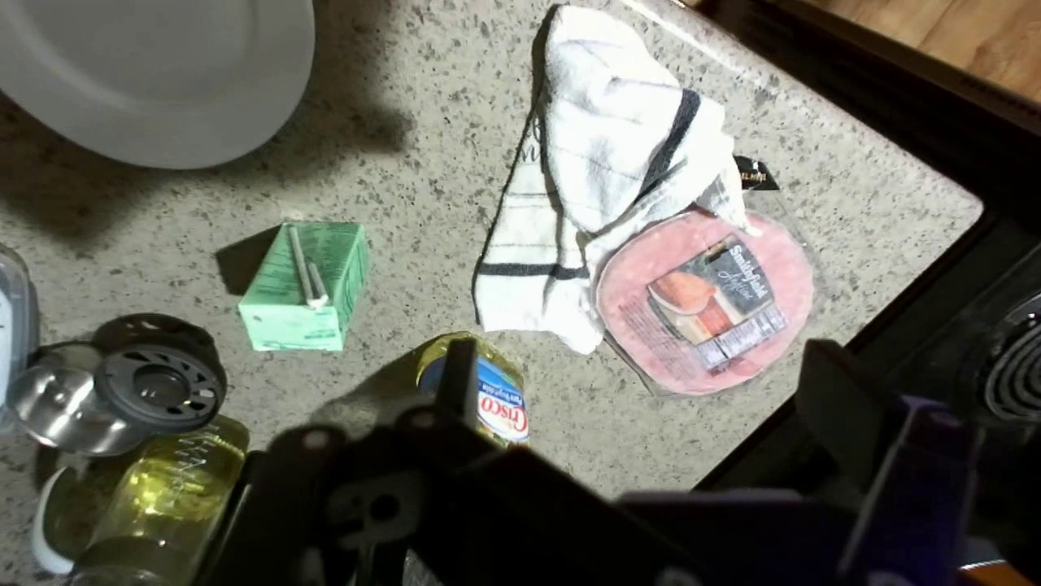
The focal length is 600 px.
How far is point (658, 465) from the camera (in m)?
0.679
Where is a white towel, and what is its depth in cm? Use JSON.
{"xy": [618, 122], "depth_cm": 40.0}
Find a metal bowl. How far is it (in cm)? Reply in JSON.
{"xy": [69, 400], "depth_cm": 51.8}
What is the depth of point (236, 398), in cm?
58.7
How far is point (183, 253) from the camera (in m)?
0.491
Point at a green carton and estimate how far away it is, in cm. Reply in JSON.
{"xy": [304, 284], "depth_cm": 40.9}
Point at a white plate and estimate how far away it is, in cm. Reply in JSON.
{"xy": [163, 89], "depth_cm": 40.6}
